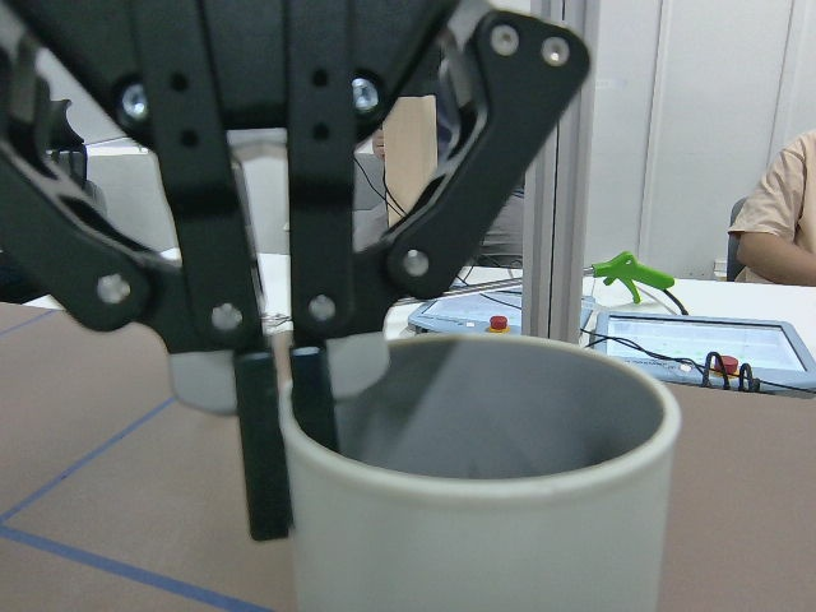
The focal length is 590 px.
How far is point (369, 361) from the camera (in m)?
0.135
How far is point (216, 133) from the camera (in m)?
0.109
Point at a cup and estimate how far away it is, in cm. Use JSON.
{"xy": [500, 500], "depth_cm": 9.4}
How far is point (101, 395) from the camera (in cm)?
68.5
